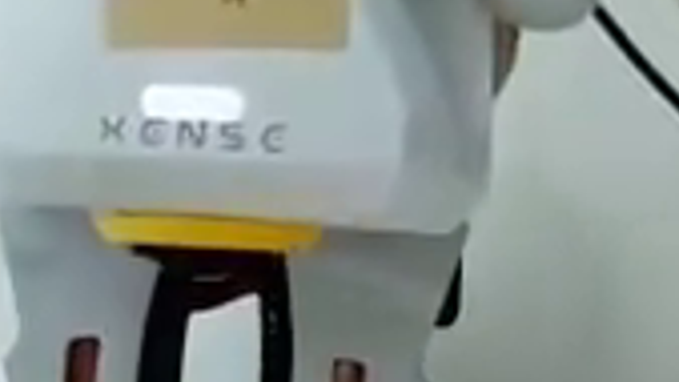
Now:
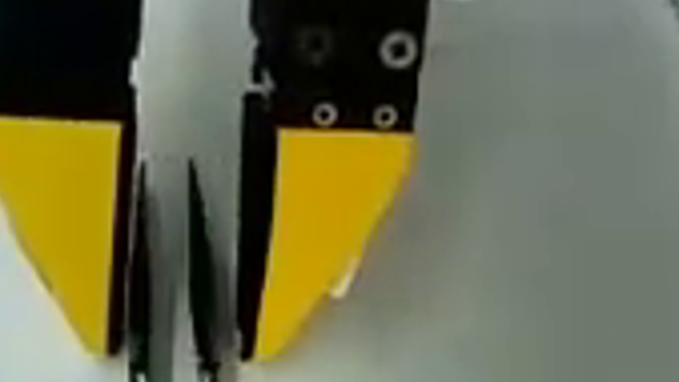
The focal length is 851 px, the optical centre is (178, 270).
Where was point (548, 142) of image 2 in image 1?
out of view
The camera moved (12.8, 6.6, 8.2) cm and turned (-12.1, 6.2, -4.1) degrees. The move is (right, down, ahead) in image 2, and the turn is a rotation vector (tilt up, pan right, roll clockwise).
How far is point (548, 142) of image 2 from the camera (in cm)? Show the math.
In image 1: out of view, so can't triangulate
Depth: about 18.5 cm
